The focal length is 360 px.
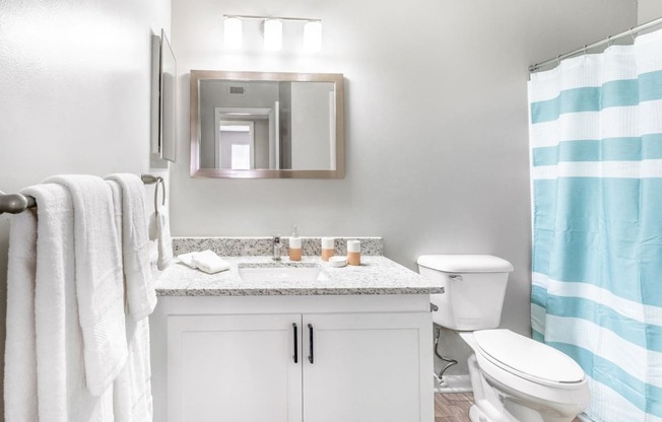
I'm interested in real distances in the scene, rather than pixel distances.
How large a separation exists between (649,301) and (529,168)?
2.85 feet

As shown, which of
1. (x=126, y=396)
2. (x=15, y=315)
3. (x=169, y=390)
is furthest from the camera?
(x=169, y=390)

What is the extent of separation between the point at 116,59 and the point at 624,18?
268 cm

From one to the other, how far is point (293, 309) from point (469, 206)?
123 cm

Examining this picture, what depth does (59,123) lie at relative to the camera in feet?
2.63

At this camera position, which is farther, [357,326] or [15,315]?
[357,326]

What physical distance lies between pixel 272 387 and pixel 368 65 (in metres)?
1.65

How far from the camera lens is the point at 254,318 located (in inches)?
51.2

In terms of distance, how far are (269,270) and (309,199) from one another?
0.46m

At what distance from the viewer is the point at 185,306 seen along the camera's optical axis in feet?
4.24

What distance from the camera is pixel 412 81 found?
1.99m

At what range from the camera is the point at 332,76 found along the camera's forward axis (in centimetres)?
193

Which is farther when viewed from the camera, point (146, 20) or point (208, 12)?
point (208, 12)

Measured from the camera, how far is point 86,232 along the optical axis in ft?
2.01

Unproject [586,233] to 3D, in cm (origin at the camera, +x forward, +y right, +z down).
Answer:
(172, 124, 11)

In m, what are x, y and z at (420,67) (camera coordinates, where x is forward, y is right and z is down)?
(1.99, 0.50, -0.80)

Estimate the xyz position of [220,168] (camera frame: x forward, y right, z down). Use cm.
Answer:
(188, -58, -22)

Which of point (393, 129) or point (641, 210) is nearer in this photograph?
point (641, 210)

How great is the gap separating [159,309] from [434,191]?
147 cm

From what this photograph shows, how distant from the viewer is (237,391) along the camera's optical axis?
1.28 meters

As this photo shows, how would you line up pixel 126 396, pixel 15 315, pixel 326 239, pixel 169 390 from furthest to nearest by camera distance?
pixel 326 239, pixel 169 390, pixel 126 396, pixel 15 315

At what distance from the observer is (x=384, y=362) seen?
4.33 feet

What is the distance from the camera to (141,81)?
139cm
